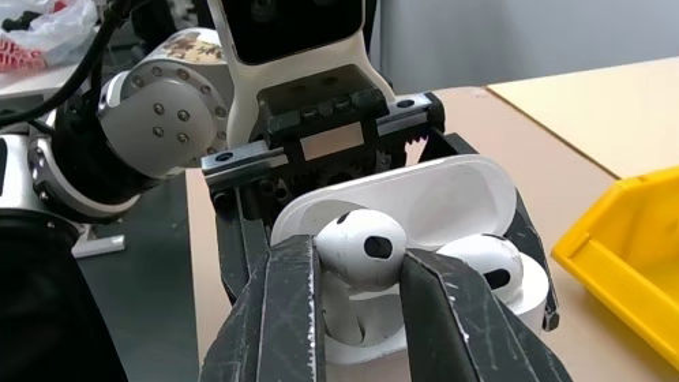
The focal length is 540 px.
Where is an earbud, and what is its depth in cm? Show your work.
Position in the image: (492, 255)
Edges: (462, 238), (521, 282)
Size in pixels = √((521 − 462)² + (282 − 238)²) = 74 px
Real size ≈ 1.4 cm
Distance from the camera = focal length × real size ÷ size in pixels = 540 × 1.4 ÷ 74 = 10.2 cm
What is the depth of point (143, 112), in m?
0.25
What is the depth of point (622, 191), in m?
0.33
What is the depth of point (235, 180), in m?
0.15
